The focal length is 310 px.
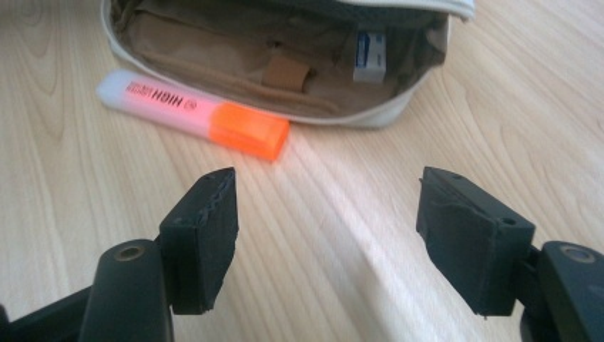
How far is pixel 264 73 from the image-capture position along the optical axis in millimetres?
186

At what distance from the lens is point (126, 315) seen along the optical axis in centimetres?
5.0

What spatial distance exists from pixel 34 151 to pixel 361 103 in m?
0.195

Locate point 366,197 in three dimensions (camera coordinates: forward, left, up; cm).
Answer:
(16.4, -3.5, -1.4)

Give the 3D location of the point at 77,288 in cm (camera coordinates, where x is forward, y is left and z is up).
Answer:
(14.8, 10.8, -5.7)

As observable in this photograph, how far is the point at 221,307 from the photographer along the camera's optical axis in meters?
0.142

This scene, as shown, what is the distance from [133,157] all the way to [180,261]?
13.4 cm

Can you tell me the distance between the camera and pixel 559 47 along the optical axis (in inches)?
8.10

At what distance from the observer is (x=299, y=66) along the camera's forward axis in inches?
7.15

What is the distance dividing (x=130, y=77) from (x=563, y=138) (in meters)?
0.257

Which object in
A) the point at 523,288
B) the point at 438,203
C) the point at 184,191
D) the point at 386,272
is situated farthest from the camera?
the point at 184,191

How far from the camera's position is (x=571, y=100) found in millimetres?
187

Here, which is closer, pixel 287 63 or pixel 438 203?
pixel 438 203

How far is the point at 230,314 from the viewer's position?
0.462 feet

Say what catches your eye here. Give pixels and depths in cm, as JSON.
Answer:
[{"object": "orange highlighter", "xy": [193, 113], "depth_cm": 17.5}]

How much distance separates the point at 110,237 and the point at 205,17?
0.154 metres

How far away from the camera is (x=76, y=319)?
2.35 inches

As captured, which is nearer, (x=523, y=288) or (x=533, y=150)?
(x=523, y=288)
